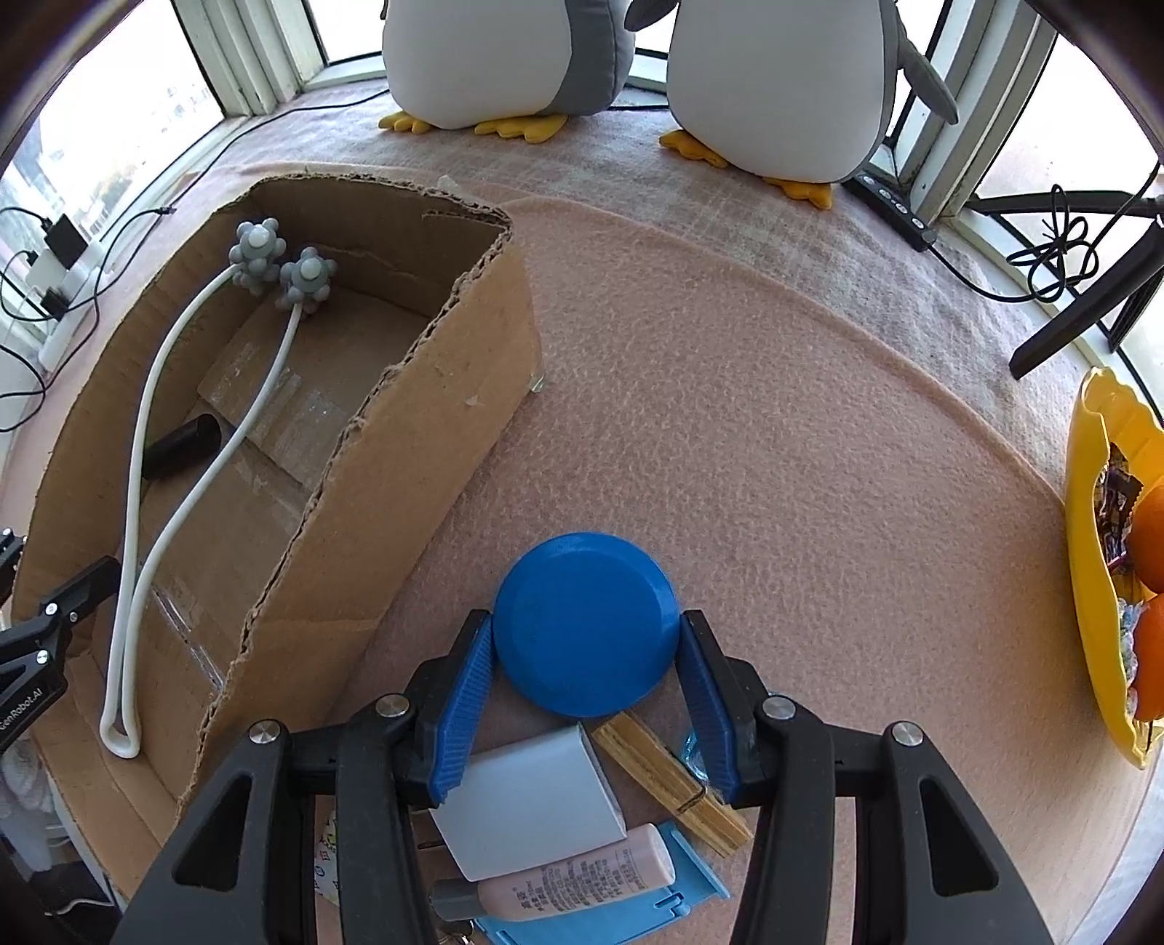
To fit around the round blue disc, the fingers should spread 1.9 in.
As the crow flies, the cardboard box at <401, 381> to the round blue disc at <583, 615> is 2.7 in.
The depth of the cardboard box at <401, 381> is 3.0 in.
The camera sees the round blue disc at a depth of 4.4 in.
